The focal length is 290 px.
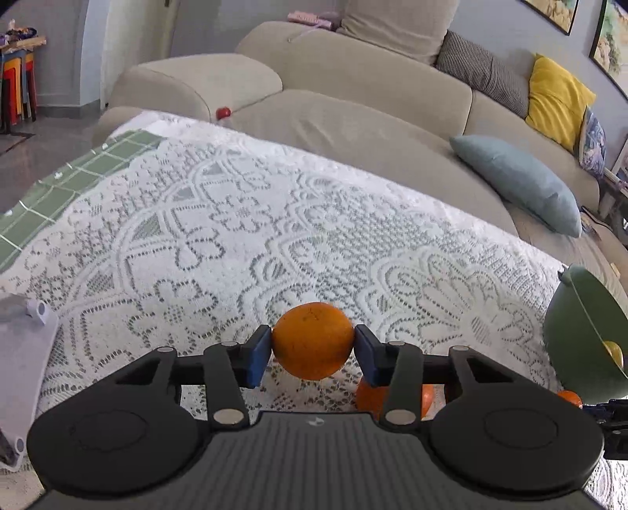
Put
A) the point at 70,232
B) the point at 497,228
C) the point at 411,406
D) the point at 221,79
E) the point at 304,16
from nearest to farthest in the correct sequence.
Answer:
1. the point at 411,406
2. the point at 70,232
3. the point at 497,228
4. the point at 221,79
5. the point at 304,16

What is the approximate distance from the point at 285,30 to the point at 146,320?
48.20 inches

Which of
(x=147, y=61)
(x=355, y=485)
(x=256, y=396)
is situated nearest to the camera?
(x=355, y=485)

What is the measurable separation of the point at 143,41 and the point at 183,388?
2760 mm

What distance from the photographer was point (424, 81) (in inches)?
37.44

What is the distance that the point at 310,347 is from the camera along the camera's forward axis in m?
0.134

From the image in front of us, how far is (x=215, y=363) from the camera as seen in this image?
8.8cm

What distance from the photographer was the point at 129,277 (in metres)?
0.196

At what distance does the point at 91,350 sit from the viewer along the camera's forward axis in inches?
5.70

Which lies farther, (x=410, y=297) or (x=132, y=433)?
(x=410, y=297)

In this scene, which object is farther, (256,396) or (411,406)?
(256,396)

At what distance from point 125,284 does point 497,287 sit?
1.327ft

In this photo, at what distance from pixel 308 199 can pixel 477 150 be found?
568mm

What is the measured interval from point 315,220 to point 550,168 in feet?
4.480

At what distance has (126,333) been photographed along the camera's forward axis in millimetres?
164

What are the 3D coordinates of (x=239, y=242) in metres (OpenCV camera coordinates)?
(-0.069, -0.018, 0.259)

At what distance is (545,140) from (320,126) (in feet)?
3.827

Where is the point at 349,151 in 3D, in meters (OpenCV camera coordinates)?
(0.063, -0.213, 0.530)

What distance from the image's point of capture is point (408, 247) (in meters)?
0.331

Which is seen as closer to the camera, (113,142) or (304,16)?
(113,142)

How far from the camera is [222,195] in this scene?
0.307m

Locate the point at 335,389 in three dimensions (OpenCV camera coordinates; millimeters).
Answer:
(13, 84, 181)

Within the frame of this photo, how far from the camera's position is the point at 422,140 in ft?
2.345
